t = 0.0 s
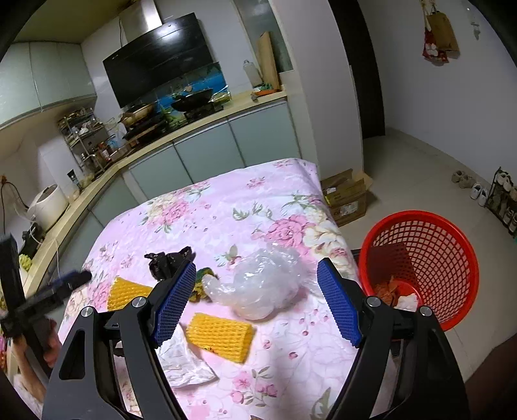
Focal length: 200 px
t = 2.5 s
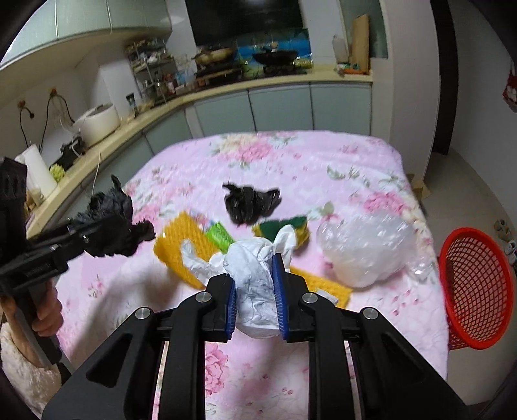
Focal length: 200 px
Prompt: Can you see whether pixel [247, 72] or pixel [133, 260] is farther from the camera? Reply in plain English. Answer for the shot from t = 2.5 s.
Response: Pixel [247, 72].

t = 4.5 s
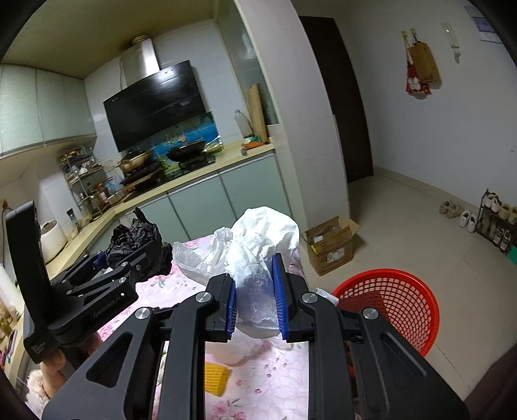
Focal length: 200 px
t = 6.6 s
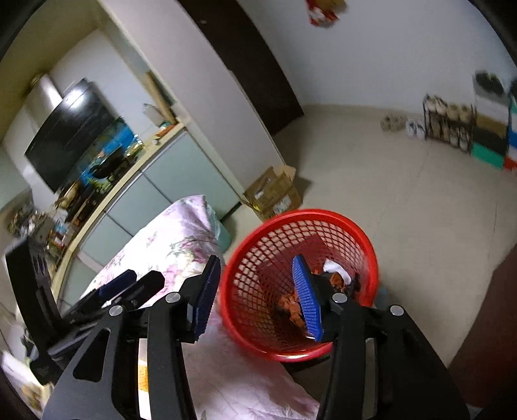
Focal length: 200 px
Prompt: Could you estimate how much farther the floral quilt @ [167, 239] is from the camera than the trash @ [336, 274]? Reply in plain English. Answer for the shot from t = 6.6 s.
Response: 0.118 m behind.

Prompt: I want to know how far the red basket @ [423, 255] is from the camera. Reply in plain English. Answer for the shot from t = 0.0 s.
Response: The depth is 0.272 m.

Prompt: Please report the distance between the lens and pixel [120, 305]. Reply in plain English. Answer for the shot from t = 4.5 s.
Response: The camera is 0.108 m from pixel [120, 305].

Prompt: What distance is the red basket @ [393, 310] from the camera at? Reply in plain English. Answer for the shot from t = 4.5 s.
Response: 0.309 m from the camera.

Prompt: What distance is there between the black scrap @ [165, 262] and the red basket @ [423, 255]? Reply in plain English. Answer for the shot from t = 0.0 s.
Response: Somewhere around 0.461 m.

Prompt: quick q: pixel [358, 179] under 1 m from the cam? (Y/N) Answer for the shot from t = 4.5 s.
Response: N

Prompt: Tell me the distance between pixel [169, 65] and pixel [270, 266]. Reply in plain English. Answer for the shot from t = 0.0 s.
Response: Estimated: 1.670 m.

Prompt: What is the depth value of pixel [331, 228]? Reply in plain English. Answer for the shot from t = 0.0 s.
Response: Close to 0.289 m.

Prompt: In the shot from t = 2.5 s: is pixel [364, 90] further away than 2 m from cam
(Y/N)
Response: N

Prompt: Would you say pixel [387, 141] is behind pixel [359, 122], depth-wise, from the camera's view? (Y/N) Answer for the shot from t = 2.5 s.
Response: N

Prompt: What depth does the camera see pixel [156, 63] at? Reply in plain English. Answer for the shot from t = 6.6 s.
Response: It's 0.651 m away.

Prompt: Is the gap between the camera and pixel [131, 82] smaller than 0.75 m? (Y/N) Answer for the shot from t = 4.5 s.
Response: N

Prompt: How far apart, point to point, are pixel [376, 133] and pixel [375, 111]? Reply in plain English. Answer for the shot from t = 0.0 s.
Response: Close to 0.279 m.

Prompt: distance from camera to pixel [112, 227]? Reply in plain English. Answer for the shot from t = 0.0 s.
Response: It's about 0.504 m away.

